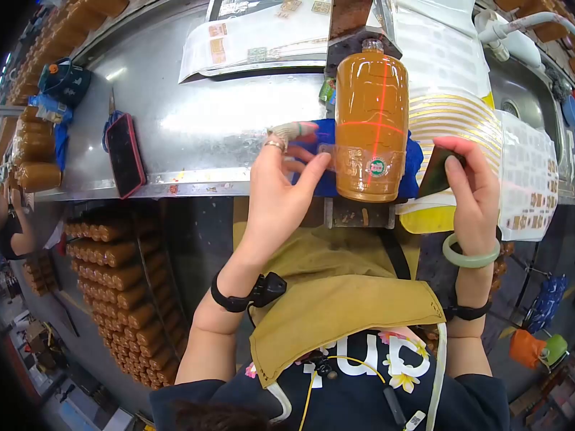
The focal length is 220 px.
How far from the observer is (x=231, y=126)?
333mm

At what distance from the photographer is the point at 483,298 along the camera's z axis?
0.19 metres

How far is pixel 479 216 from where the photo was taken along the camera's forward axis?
0.498 feet

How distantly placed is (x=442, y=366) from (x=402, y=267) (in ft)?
0.89

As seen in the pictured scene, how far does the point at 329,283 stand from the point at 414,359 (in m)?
0.14

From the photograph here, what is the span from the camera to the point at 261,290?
1.003 feet

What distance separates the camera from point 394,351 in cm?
18.1

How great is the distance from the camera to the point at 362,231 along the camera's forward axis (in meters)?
0.44

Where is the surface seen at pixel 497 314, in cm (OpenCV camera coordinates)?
(159.8, 81.3, 99.1)

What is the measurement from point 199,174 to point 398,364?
0.39 m

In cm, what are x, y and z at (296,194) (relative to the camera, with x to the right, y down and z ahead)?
(0.9, -2.1, 22.3)

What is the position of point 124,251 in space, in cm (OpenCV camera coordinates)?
(-75.1, 17.0, 79.6)

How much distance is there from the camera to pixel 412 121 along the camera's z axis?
0.908 feet

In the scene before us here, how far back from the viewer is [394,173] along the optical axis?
21.4 centimetres

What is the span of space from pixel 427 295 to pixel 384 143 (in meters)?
0.17

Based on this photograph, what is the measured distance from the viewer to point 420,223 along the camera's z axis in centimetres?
30.9
